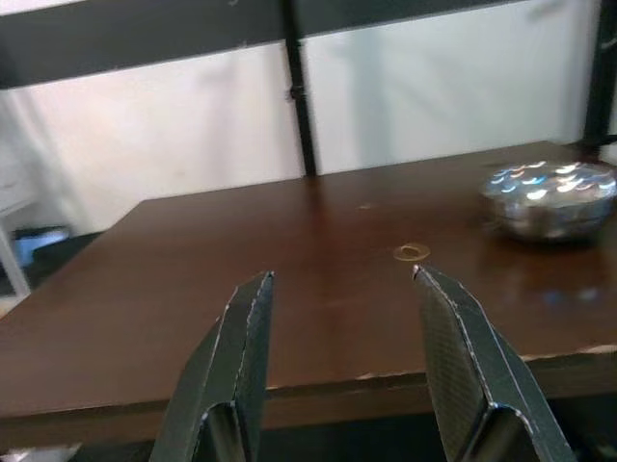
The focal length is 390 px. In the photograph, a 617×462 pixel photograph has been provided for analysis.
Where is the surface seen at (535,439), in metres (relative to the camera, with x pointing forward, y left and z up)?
(0.063, -0.036, -0.034)

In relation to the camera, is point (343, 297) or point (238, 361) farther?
point (343, 297)

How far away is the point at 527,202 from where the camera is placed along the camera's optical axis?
46.9cm

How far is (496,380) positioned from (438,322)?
0.077 feet

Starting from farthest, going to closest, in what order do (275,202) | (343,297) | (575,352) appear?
(275,202), (343,297), (575,352)

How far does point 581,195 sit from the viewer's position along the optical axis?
1.558ft

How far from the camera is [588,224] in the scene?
43.6 centimetres

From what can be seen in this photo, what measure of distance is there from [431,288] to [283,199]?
72.8 centimetres

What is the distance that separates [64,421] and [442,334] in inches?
16.18

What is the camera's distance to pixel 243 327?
0.270ft

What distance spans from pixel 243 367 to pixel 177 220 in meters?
0.761

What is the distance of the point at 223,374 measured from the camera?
0.071 metres

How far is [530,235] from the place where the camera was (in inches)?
18.42

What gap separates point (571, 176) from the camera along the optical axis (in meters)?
0.509

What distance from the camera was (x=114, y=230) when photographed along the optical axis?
2.596ft

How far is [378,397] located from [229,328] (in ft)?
0.952

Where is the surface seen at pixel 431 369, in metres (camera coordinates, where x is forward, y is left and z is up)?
(0.097, -0.030, -0.035)

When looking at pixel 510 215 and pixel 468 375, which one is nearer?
pixel 468 375

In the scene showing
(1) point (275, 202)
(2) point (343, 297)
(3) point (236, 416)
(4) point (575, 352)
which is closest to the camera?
(3) point (236, 416)

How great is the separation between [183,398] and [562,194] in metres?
0.549

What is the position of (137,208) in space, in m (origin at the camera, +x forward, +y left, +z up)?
(0.887, 0.397, 0.050)

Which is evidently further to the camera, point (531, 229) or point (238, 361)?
point (531, 229)

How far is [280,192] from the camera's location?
855 millimetres
